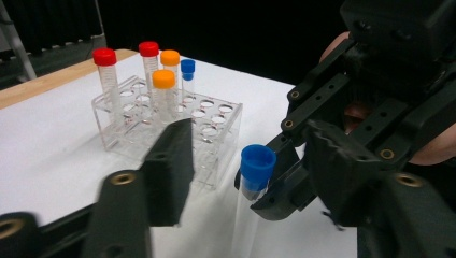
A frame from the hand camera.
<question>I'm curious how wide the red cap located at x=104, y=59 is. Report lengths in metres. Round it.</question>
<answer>0.02 metres</answer>
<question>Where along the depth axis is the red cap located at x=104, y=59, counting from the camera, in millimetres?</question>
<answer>227 millimetres</answer>
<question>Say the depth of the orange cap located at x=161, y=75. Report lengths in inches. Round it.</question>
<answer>8 inches</answer>
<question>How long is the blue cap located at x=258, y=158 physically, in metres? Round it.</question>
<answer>0.02 metres</answer>
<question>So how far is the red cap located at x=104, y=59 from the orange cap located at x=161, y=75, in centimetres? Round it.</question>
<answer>6 centimetres</answer>
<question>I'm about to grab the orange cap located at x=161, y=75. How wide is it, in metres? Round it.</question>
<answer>0.02 metres</answer>
